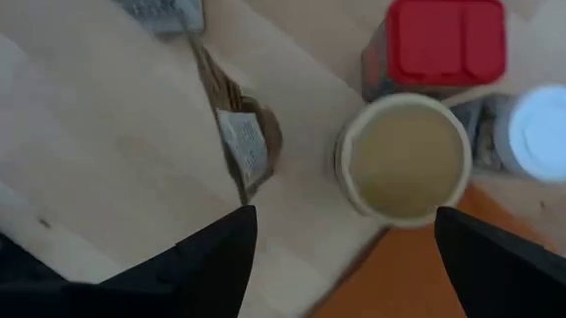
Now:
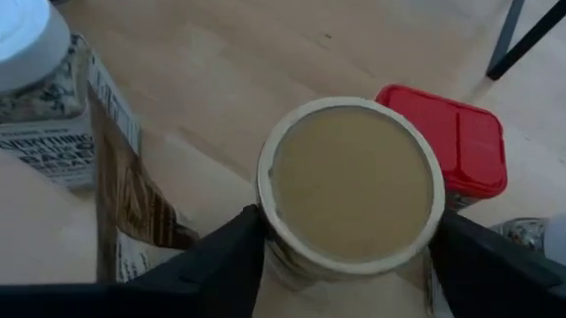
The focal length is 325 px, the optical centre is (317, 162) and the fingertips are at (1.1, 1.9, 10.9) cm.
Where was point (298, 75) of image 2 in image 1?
out of view
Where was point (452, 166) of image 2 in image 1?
[457, 67]
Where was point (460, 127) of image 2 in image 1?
[465, 25]
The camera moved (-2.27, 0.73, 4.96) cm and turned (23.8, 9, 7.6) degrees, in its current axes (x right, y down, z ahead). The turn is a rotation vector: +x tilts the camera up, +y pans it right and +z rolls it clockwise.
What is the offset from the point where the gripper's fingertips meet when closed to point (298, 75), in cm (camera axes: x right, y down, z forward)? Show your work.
Match in image 1: out of view, so can't triangulate
Depth ≈ 25.3 cm
Right of the camera = (x - centre x) · depth / focal length = (298 - 317) · 25.3 / 325 = -1.5 cm
Down from the camera = (y - centre y) · depth / focal length = (75 - 162) · 25.3 / 325 = -6.8 cm
From the fingertips = (right, down, depth) - fingertips = (-1.5, -6.8, 25.3) - (1.1, 1.9, 10.9) = (-2.6, -8.7, 14.4) cm
Between the fingers? no
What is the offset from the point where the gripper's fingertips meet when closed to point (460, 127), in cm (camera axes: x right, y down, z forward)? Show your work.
Match in image 1: (465, 25)
Lens distortion: small
Corrected for the turn = (465, 25) rotated by (-23.8, -9, -7.6) degrees = (389, 158)
Shift in x = 389 - 460 = -71 px
Pixels from centre = 389 - 317 = 72 px
Depth = (focal length · move right - pixels from centre · move ahead) / shift = (325 · (-2.27) - 72 · 4.96) / (-71) = (-737.75 - 357.12) / (-71) = -1094.87 / (-71) = 15.4 cm
Right of the camera = (x - centre x) · depth / focal length = (460 - 317) · 15.4 / 325 = 6.8 cm
Down from the camera = (y - centre y) · depth / focal length = (127 - 162) · 15.4 / 325 = -1.7 cm
From the fingertips = (right, down, depth) - fingertips = (6.8, -1.7, 15.4) - (1.1, 1.9, 10.9) = (5.7, -3.6, 4.5) cm
Between the fingers? no
